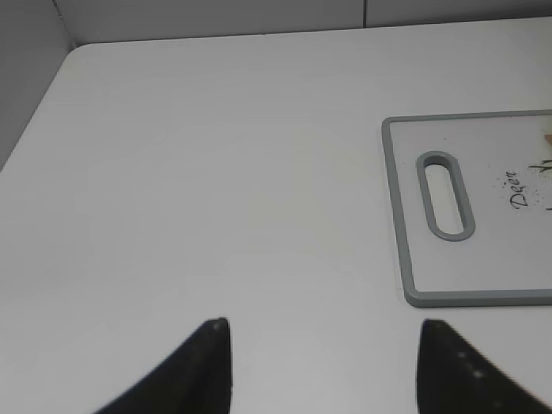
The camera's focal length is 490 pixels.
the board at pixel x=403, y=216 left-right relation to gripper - Right
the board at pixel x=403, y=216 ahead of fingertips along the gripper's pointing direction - 31.2 centimetres
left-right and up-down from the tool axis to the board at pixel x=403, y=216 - Right: 7.5 centimetres and down: 7.3 centimetres
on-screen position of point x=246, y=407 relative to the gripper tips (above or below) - Below
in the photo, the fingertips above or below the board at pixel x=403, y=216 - Below
